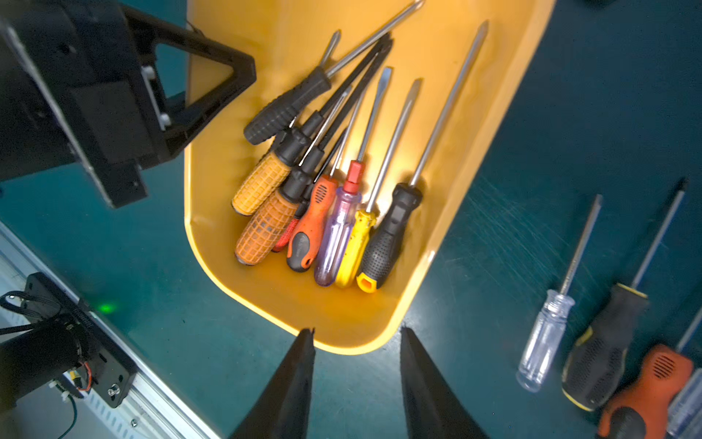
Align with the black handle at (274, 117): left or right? Left.
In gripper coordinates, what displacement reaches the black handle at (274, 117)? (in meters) 0.056 m left; 0.066 m up; 0.125 m forward.
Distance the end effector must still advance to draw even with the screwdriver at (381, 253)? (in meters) Roughly 0.089 m.
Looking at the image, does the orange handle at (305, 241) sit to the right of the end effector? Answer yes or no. No.
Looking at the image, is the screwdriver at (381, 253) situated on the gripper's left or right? Right.
